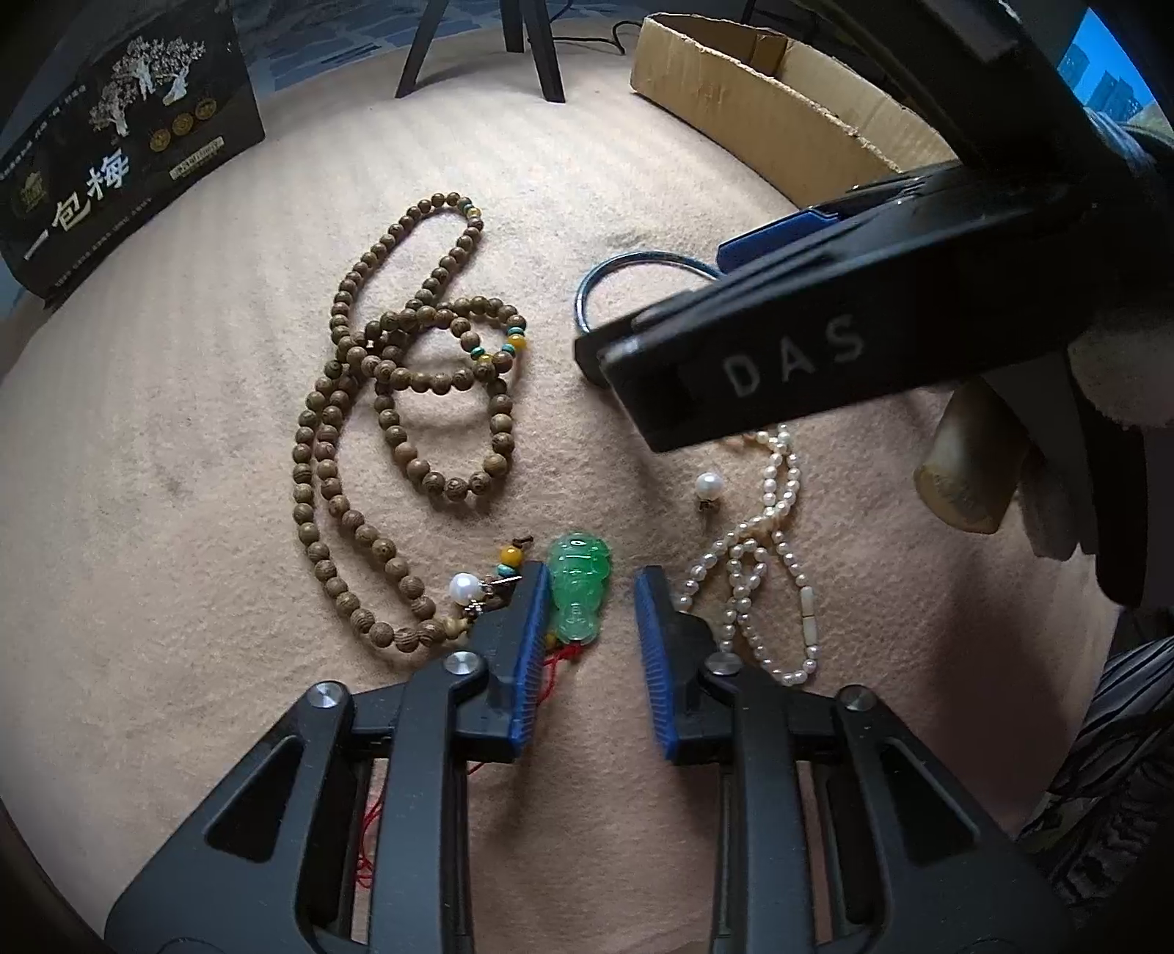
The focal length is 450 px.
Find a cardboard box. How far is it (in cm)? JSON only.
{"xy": [813, 127], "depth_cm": 15.0}
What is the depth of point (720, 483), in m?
0.131
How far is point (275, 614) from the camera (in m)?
0.107
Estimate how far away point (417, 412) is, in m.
0.135
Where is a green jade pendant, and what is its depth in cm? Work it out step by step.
Pixel: (577, 561)
Edges: (578, 531), (578, 643)
Apparent size = 643 − 531 = 112 px
Real size ≈ 3.1 cm
Depth = focal length × real size / apparent size = 450 × 3.1 / 112 = 12.5 cm
